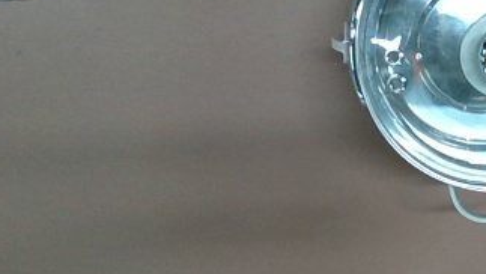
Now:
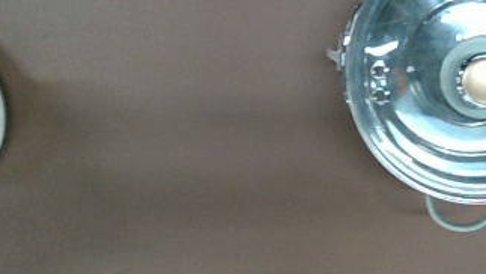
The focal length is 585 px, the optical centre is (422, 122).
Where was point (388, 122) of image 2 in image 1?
[402, 114]
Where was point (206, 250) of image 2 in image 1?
[212, 269]
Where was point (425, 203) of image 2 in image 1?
[448, 196]
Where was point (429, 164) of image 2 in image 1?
[450, 154]
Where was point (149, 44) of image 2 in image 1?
[135, 53]
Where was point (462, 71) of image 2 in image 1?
out of view
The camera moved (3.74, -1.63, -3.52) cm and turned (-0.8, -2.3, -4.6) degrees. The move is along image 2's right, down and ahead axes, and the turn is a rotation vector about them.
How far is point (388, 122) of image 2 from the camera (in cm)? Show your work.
Match in image 1: (402, 114)
Lens distortion: small
Corrected for the turn = (402, 114) rotated by (0.8, 2.3, 4.6) degrees = (426, 105)
Parallax in x = 426 - 388 = 38 px
Pixels from centre = 426 - 422 = 4 px
Depth = (focal length × move right - pixels from centre × move ahead) / parallax = (585 × 3.74 - 4 × (-3.52)) / 38 = (2187.9 - (-14.08)) / 38 = 2201.98 / 38 = 57.9 cm
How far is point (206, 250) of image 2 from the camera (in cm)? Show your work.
Match in image 1: (212, 269)
Lens distortion: small
Corrected for the turn = (212, 269) rotated by (0.8, 2.3, 4.6) degrees = (228, 242)
Parallax in x = 228 - 206 = 22 px
Pixels from centre = 228 - 422 = -194 px
Depth = (focal length × move right - pixels from centre × move ahead) / parallax = (585 × 3.74 - (-194) × (-3.52)) / 22 = (2187.9 - 682.88) / 22 = 1505.02 / 22 = 68.4 cm
